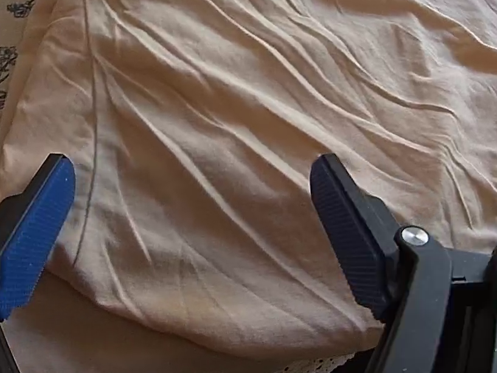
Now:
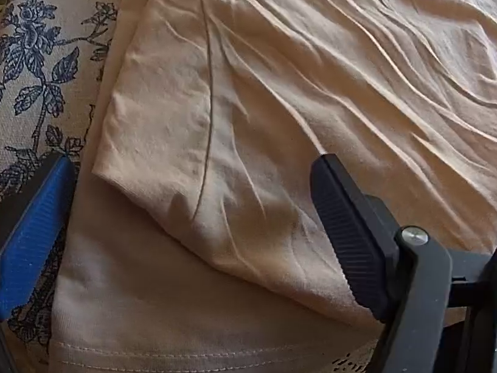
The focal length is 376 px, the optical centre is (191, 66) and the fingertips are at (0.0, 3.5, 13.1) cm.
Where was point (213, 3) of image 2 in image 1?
[99, 41]
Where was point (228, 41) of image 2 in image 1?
[113, 80]
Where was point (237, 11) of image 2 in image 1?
[121, 47]
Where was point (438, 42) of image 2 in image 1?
[361, 45]
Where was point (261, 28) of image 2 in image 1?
[146, 62]
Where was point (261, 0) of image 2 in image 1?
[149, 31]
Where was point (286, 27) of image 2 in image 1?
[173, 58]
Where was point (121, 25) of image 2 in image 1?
[17, 71]
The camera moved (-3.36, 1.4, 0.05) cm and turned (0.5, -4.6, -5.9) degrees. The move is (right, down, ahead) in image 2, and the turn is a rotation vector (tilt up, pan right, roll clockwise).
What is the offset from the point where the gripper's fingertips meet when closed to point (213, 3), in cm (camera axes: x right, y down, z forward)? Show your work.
Match in image 1: (99, 41)
Lens distortion: small
Without the rotation = (99, 41) rotated by (-0.5, 4.6, 5.9) degrees = (133, 37)
Shift in x = 133 - 213 = -80 px
Pixels from centre = 133 - 191 = -58 px
Depth = (focal length × move right - pixels from centre × move ahead) / shift = (376 × (-3.36) - (-58) × 0.05) / (-80) = (-1263.36 - (-2.9)) / (-80) = -1260.46 / (-80) = 15.8 cm
Right of the camera = (x - centre x) × depth / focal length = (213 - 191) × 15.8 / 376 = 0.9 cm
Down from the camera = (y - centre y) × depth / focal length = (3 - 66) × 15.8 / 376 = -2.6 cm
Offset = (right, down, depth) - fingertips = (0.9, -2.6, 15.8) - (0.0, 3.5, 13.1) = (0.9, -6.1, 2.7) cm
Between the fingers? no
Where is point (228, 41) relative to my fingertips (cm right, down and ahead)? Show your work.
Match in image 1: (113, 80)
Lens distortion: small
Without the rotation = (113, 80) rotated by (-0.5, 4.6, 5.9) degrees = (143, 77)
Shift in x = 143 - 228 = -85 px
Pixels from centre = 143 - 191 = -48 px
Depth = (focal length × move right - pixels from centre × move ahead) / shift = (376 × (-3.36) - (-48) × 0.05) / (-85) = (-1263.36 - (-2.4)) / (-85) = -1260.96 / (-85) = 14.8 cm
Right of the camera = (x - centre x) × depth / focal length = (228 - 191) × 14.8 / 376 = 1.5 cm
Down from the camera = (y - centre y) × depth / focal length = (41 - 66) × 14.8 / 376 = -1.0 cm
Offset = (right, down, depth) - fingertips = (1.5, -1.0, 14.8) - (0.0, 3.5, 13.1) = (1.5, -4.5, 1.7) cm
Between the fingers? no
